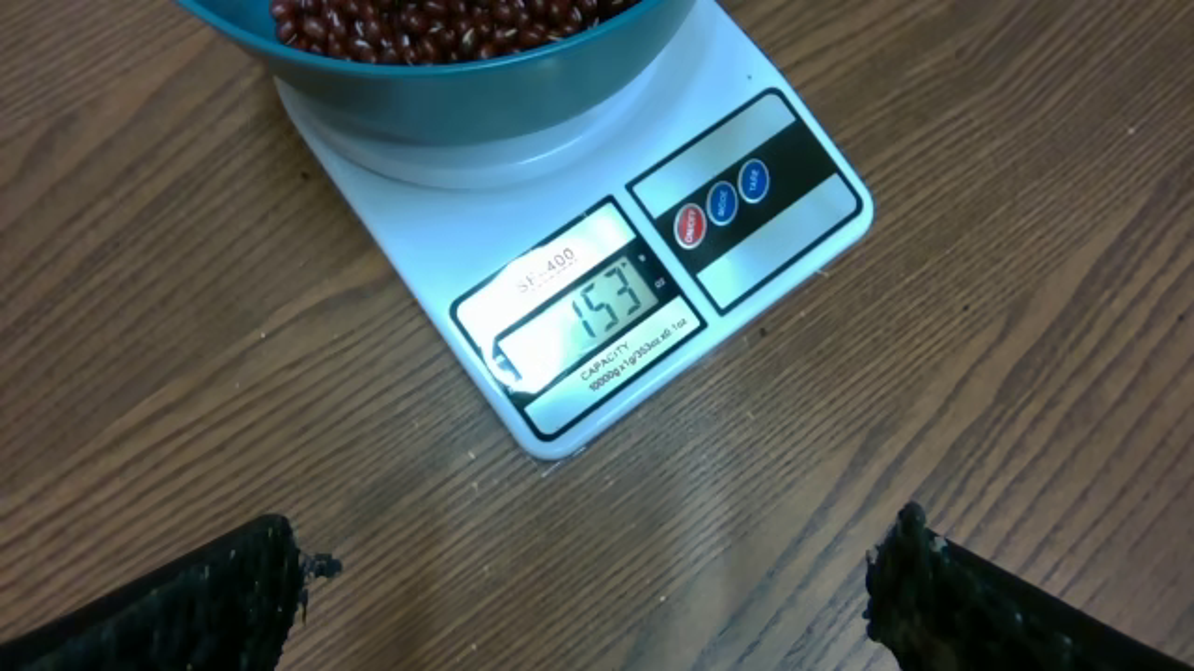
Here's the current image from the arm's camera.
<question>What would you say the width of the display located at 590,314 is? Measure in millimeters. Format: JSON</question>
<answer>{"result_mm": 21}</answer>
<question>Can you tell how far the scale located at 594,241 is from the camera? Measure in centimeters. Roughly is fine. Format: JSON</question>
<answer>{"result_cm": 21}</answer>
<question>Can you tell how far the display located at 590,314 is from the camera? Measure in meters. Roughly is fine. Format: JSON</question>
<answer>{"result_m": 0.20}</answer>
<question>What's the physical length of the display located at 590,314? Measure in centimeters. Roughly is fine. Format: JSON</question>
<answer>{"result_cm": 5}</answer>
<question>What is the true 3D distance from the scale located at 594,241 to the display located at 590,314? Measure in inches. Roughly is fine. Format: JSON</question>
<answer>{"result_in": 1}</answer>
